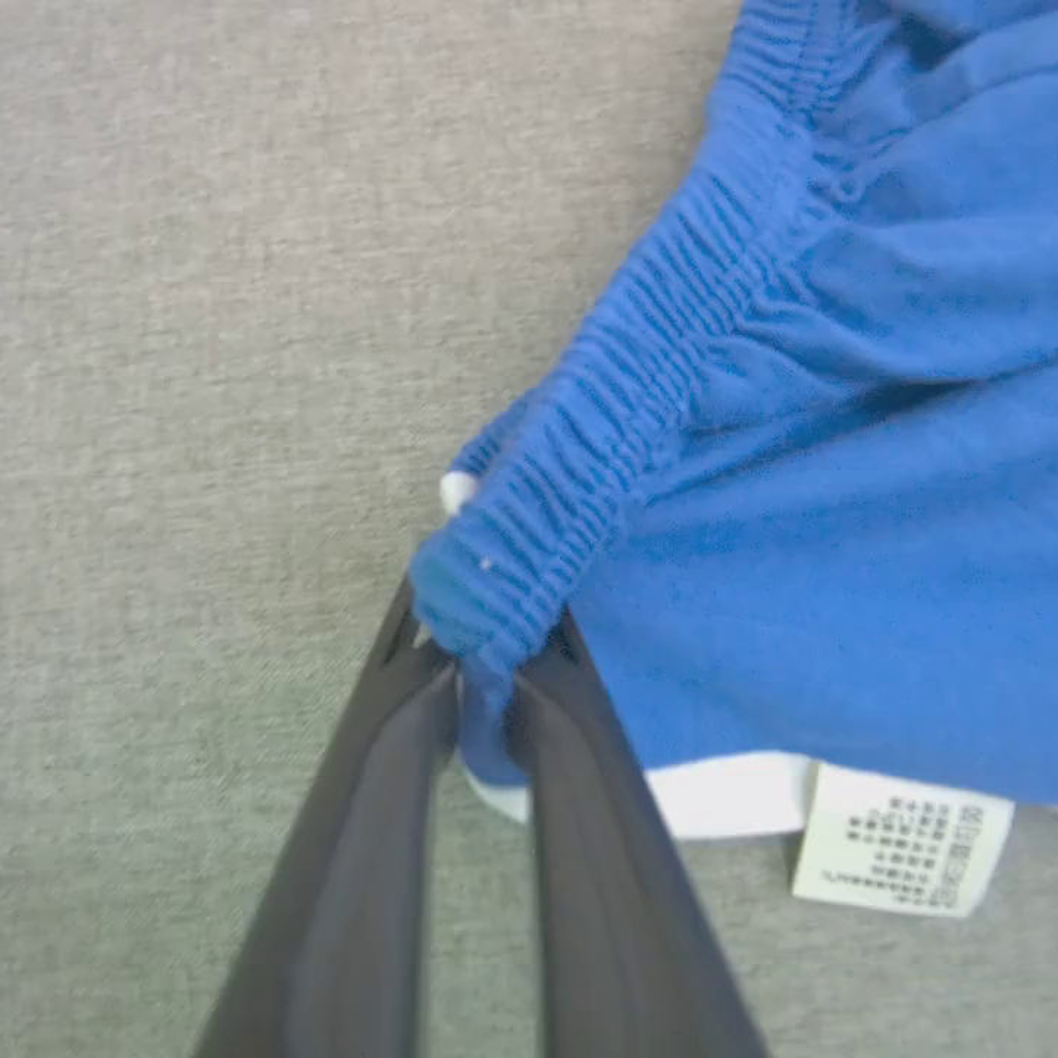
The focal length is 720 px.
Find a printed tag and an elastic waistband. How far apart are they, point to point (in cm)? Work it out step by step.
Printed tag: at (902, 861), depth: about 11.0 cm
Elastic waistband: at (644, 369), depth: about 11.4 cm
Difference across the image: about 8.8 cm
Depth difference = 11.4 - 11.0 = 0.4 cm
Distance = sqrt(difference across the image^2 + depth difference^2) = sqrt(8.8^2 + 0.4^2) = 8.8 cm
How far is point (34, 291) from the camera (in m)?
0.145
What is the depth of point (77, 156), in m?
0.153
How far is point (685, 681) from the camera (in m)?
0.114
